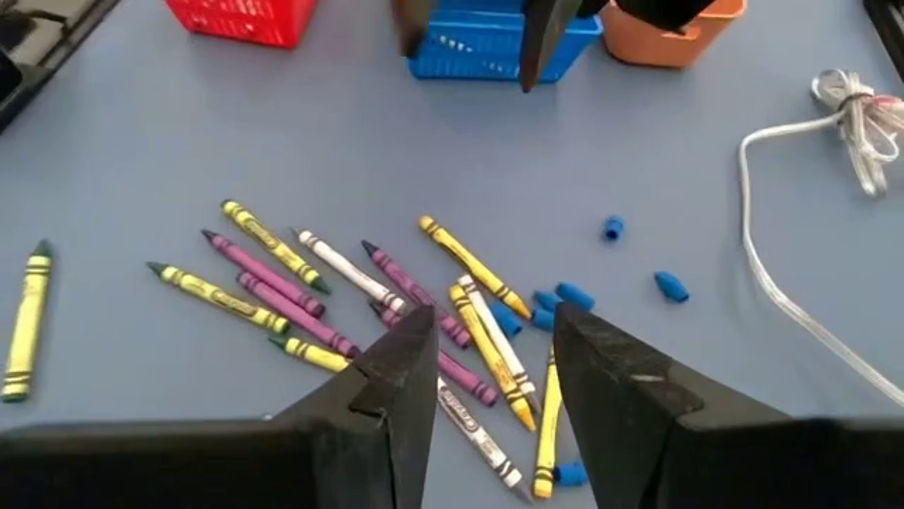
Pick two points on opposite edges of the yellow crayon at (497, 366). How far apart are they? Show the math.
Actual size ≈ 9.1 cm
Edges: (452, 287), (533, 430)
Size in the image = sqrt((533 - 452)^2 + (430 - 287)^2) = 164 px
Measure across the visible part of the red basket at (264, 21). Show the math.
Actual size ≈ 9.6 cm
Edges: (181, 24), (307, 24)
Size in the image = 307 - 181 = 126 px
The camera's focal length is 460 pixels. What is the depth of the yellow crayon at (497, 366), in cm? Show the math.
Distance from the camera = focal length * actual size / size in the image = 460 * 9.1 / 164 = 25.5 cm
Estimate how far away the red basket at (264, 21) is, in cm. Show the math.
Distance from the camera = focal length * actual size / size in the image = 460 * 9.6 / 126 = 35.0 cm
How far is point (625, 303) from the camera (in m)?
0.29
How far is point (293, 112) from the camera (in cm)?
33.7
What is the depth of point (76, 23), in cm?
35.5
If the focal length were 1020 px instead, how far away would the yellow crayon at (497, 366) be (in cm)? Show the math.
Distance from the camera = focal length * actual size / size in the image = 1020 * 9.1 / 164 = 56.6 cm
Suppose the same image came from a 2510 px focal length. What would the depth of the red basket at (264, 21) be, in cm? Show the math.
Distance from the camera = focal length * actual size / size in the image = 2510 * 9.6 / 126 = 191.2 cm
